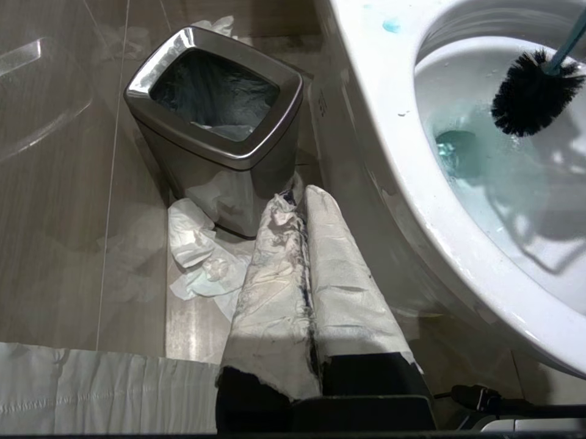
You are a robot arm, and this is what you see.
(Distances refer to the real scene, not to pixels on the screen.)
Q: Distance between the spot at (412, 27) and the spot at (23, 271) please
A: Around 464 mm, point to point.
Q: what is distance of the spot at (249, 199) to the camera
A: About 641 mm.
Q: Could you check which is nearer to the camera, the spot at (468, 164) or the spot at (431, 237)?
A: The spot at (431, 237), by the look of it.
